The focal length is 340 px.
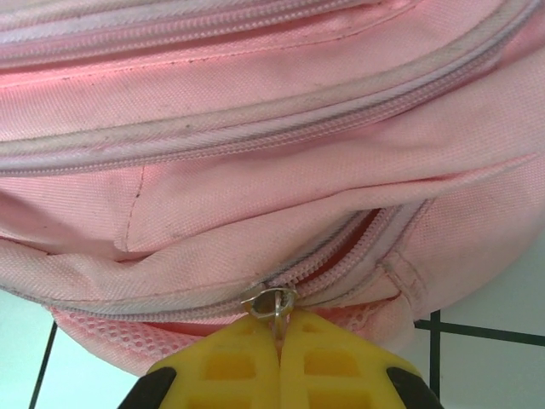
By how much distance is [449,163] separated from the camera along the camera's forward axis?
0.106 m

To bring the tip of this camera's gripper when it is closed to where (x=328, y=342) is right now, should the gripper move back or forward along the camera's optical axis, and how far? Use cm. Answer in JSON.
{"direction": "back", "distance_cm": 2.1}

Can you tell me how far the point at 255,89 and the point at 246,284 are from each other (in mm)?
61

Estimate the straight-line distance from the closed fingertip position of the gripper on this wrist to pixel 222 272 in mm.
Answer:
26

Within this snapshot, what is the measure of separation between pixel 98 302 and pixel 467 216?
0.134 m

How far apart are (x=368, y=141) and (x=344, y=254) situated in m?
0.039

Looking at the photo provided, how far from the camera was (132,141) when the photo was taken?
0.108 meters

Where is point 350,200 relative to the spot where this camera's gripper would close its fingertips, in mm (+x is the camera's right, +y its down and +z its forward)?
(22, -37, 12)

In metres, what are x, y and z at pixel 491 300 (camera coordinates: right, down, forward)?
(0.094, 0.039, 0.142)

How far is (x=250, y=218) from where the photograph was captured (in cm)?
10.9

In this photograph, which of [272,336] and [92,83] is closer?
[272,336]

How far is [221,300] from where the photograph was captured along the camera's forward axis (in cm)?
10.8

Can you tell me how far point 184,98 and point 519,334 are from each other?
0.520 feet

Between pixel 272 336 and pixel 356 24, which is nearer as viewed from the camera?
pixel 272 336

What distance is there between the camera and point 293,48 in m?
0.107

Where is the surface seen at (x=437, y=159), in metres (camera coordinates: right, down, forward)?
(0.052, -0.015, 0.106)

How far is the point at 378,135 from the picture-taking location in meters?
0.109

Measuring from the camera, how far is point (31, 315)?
0.196 meters

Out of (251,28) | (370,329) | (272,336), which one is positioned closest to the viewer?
(272,336)

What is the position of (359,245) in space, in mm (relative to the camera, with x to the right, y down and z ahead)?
(30, 13, 115)

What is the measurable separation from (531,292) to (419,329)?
4.8cm

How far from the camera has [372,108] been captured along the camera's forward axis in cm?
10.7

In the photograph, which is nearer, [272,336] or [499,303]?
[272,336]

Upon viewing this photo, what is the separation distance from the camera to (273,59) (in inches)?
4.21

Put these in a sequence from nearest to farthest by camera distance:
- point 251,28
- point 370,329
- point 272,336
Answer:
1. point 272,336
2. point 251,28
3. point 370,329

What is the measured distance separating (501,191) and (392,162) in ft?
0.154

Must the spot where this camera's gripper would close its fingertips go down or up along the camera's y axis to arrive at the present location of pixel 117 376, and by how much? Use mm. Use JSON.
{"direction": "down", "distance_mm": 53}
